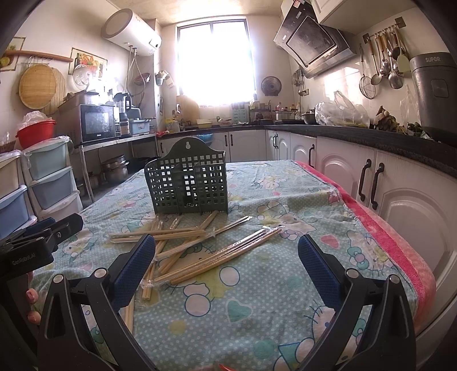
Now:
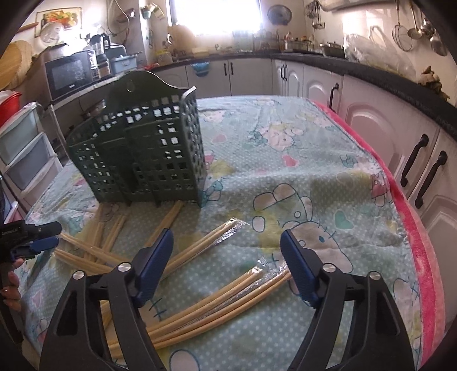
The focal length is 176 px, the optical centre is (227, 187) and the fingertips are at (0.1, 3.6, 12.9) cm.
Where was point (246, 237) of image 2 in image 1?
[255, 222]
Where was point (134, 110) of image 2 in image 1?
[188, 159]
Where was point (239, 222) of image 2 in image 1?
[250, 217]
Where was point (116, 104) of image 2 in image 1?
[176, 154]
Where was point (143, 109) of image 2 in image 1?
[194, 160]
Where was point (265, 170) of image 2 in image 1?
[262, 197]
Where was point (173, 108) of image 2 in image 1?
[212, 161]
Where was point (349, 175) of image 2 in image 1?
[312, 194]
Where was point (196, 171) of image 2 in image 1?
[227, 194]
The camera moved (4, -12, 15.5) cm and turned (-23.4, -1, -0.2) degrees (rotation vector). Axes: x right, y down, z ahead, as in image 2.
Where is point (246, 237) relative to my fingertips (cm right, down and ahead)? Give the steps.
Match in image 1: (255, 222)
Lens distortion: small
Without the rotation = (255, 222) rotated by (23.4, 1, 0.2) degrees = (258, 149)
Parallax in y = 149 - 237 = -88 px
Pixels from centre = 149 - 187 = -38 px
Depth = (focal length · move down - pixels from centre · move ahead) / parallax = (176 · (-12) - (-38) · 15.5) / (-88) = (-2112 - (-589)) / (-88) = -1523 / (-88) = 17.3 cm
Right of the camera ≈ 2.0 cm
Down from the camera ≈ 5.0 cm
Offset = (right, down, depth) - fingertips = (2.0, 5.0, 17.3) - (0.1, 3.6, 12.9) = (1.9, 1.4, 4.4) cm
Between the fingers? no
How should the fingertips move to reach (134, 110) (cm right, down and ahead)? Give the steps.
Match in image 1: (188, 159)
Lens distortion: too large to triangulate
Depth by eye ≈ 19.7 cm
Right of the camera ≈ -12.6 cm
Down from the camera ≈ -10.6 cm
Offset = (right, down, depth) - fingertips = (-12.6, -10.6, 19.7) - (0.1, 3.6, 12.9) = (-12.7, -14.2, 6.8) cm
Between the fingers? no
